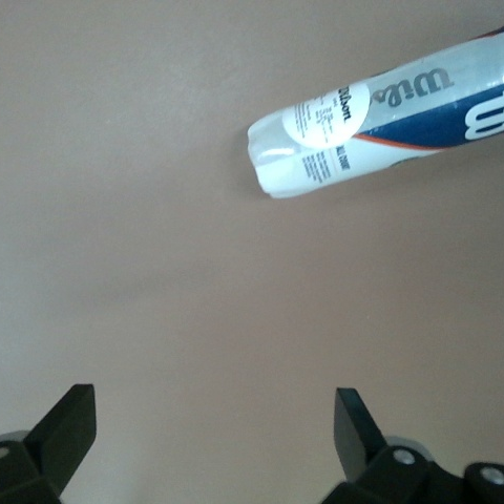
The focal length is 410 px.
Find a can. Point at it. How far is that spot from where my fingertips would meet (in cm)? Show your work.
Where the fingertips would meet: at (216, 410), depth ≈ 16.4 cm
Can: at (482, 88), depth ≈ 28.1 cm
Forward = object depth − fingertip depth = 28.1 − 16.4 = 11.7 cm
Right of the fingertips ≈ 17.8 cm
Down from the fingertips ≈ -17.9 cm
Total distance = √(forward² + right² + down²) = √(11.7² + 17.8² + (-17.9)²) = 27.8 cm
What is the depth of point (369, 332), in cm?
46.1
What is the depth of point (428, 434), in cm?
50.4
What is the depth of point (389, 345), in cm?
46.3
